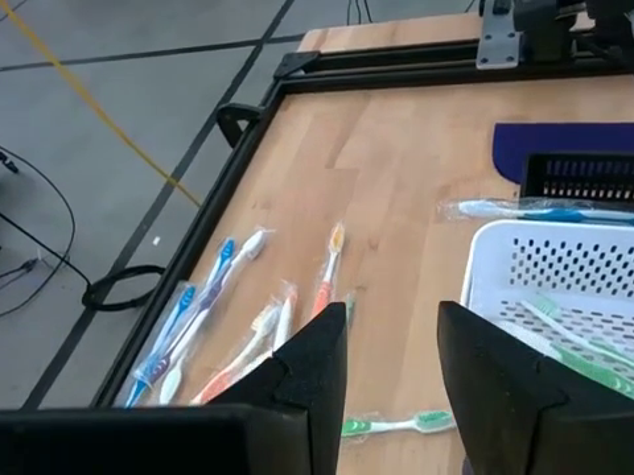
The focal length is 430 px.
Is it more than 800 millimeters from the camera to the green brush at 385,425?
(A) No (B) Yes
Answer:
A
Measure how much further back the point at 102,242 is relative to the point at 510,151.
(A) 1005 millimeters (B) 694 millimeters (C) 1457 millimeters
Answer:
C
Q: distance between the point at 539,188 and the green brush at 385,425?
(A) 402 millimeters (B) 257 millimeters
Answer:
B
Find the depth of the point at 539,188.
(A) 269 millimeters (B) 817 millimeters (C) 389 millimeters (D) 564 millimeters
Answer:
C
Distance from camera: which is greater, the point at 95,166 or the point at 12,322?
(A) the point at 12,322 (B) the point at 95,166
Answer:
B
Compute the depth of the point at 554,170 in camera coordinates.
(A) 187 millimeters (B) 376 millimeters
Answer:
B
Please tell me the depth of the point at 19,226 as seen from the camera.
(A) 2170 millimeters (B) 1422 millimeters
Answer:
A
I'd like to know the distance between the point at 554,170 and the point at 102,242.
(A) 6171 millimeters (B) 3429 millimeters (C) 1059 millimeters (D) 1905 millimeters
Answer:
D
